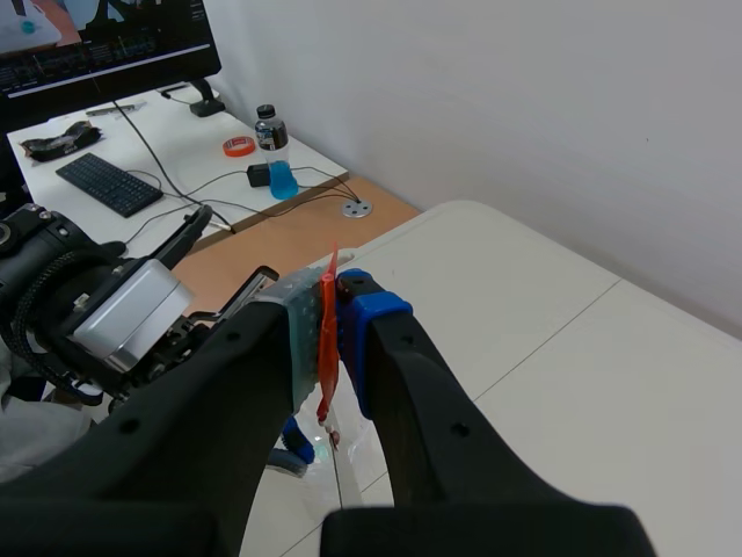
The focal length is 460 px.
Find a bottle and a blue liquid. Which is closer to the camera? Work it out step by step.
Bottle: pixel (271, 132), depth ~ 101.7 cm
Blue liquid: pixel (284, 186), depth ~ 113.0 cm
Comparison: 101.7 < 113.0
Answer: bottle
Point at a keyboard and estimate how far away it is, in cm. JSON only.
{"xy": [111, 186], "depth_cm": 122.2}
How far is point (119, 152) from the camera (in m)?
1.40
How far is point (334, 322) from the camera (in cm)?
12.2
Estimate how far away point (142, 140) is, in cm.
144.0
